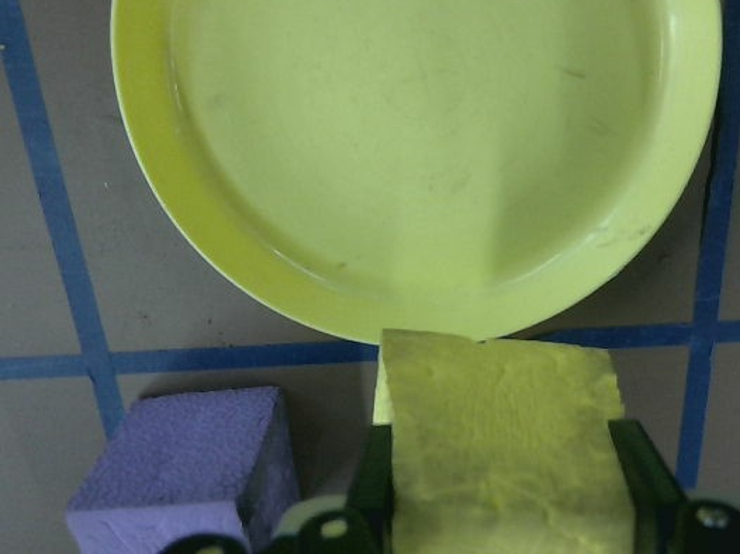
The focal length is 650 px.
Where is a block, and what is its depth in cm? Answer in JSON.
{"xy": [192, 463], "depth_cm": 23.0}
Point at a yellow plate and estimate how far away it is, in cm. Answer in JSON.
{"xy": [417, 100], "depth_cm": 22.1}
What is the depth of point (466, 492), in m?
0.123
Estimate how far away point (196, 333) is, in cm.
25.4
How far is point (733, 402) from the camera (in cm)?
27.6
